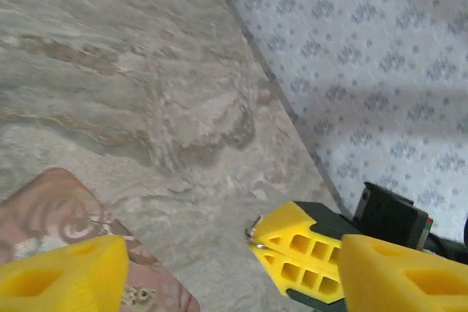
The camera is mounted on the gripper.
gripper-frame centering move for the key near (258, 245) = Right by 1.6 centimeters, down by 7.1 centimeters.
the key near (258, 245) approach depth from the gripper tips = 7.4 centimeters.
